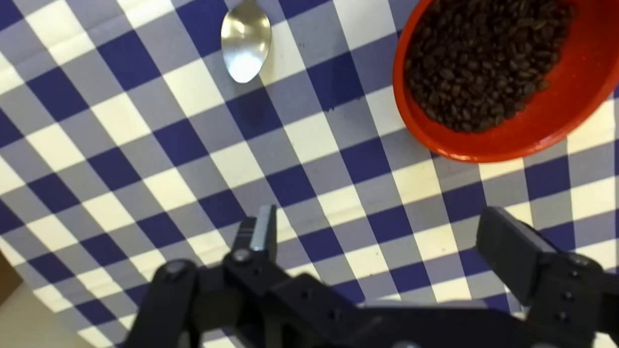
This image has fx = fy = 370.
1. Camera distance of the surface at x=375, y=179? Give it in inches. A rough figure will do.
15 in
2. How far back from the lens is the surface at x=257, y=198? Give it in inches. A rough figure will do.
16 in
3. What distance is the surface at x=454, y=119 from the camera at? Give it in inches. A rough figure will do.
13 in
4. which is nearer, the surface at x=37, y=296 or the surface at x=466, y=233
the surface at x=466, y=233
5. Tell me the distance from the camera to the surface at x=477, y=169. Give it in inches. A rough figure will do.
15 in
